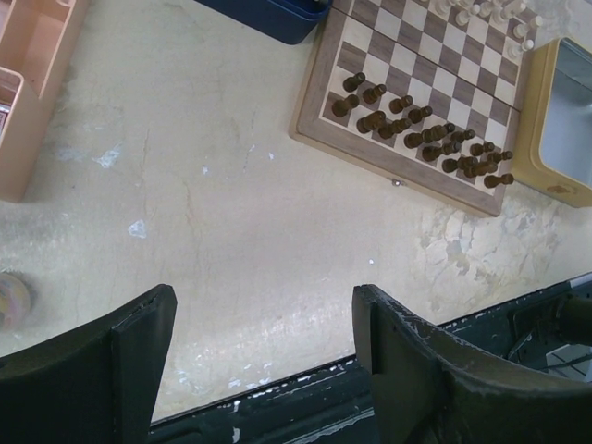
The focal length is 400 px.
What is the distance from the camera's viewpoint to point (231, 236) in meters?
0.399

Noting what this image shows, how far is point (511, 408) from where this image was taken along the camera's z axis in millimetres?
51

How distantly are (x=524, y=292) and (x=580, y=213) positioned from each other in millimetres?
165

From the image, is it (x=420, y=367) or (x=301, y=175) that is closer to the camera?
(x=420, y=367)

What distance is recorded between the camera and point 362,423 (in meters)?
0.438

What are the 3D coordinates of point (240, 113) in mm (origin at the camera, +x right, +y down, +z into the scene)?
(-58, -111, 407)

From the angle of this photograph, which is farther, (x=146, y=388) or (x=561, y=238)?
(x=561, y=238)

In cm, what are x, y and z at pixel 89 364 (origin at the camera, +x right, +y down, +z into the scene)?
(-4.4, 3.0, 8.2)

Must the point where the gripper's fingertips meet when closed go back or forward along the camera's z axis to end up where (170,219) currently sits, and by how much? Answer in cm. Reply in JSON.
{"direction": "forward", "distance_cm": 23.0}

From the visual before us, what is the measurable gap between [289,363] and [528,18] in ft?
1.775

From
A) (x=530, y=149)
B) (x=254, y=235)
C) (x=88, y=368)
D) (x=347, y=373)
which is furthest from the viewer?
(x=530, y=149)

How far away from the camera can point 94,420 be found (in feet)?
0.277

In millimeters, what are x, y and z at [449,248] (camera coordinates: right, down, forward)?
(192, 33, 502)

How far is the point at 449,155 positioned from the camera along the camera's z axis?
18.71 inches

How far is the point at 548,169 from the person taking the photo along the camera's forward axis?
49.4 centimetres

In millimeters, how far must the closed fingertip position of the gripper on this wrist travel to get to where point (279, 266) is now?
271

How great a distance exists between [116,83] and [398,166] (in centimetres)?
30.1

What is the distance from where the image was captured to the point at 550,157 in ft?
1.883

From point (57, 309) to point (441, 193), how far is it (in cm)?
41.8

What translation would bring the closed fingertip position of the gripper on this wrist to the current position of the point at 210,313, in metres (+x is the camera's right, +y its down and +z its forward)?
(-0.074, 0.063, 0.241)

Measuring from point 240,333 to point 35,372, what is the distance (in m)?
0.344

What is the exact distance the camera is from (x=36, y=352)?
8.0cm

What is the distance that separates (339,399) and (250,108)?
0.326 m

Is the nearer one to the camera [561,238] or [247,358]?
[247,358]

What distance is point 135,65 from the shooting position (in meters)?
0.371

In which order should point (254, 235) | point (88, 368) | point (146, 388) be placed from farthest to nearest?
point (254, 235)
point (146, 388)
point (88, 368)

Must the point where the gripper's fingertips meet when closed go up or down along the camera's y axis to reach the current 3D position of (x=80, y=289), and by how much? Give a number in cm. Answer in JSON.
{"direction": "down", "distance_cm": 3.3}
